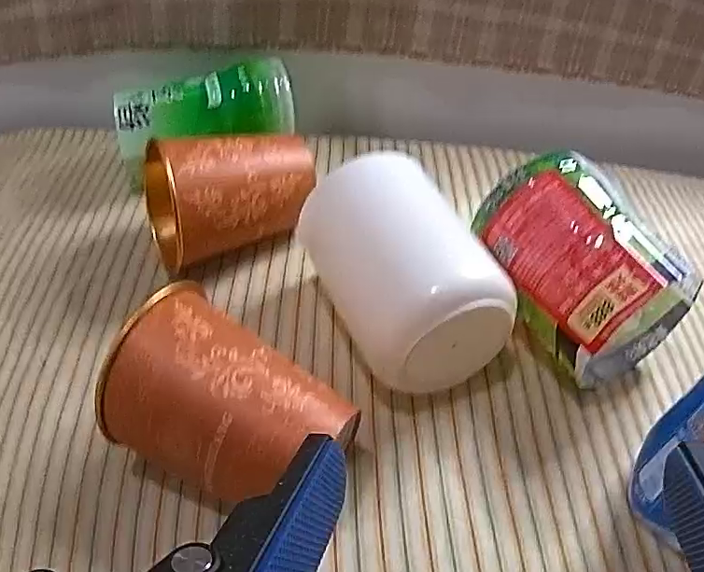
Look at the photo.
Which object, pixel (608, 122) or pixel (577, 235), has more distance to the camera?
Pixel (608, 122).
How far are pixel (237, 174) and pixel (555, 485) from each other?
About 211 mm.
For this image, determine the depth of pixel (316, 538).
About 100 mm.
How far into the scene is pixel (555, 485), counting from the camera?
About 229 mm.
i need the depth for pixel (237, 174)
About 285 mm.
